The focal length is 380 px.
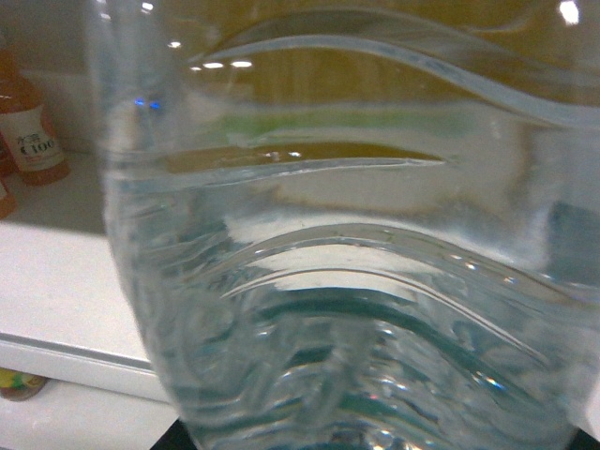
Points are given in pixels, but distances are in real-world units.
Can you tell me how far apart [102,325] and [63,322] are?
36 millimetres

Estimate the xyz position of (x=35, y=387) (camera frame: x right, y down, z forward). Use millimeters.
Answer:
(-413, 234, 565)

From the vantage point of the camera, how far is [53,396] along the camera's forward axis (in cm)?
57.0

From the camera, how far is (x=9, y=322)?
329 millimetres

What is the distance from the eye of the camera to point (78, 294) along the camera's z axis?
0.357 metres

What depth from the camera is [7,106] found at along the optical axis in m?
0.466

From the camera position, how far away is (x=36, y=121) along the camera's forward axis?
489mm

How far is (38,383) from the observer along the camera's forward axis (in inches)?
22.27

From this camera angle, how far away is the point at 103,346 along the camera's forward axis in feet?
1.025

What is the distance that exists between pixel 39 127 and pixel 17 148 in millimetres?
40

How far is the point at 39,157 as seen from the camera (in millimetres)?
508

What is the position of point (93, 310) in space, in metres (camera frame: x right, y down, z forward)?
(-0.196, 0.071, 0.342)

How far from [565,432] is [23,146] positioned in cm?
61.9

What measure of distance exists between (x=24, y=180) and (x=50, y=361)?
33.1 cm

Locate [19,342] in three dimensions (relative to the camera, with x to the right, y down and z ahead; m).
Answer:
(-0.249, 0.095, 0.322)

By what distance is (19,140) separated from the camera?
48.8 cm

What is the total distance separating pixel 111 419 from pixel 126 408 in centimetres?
2.3
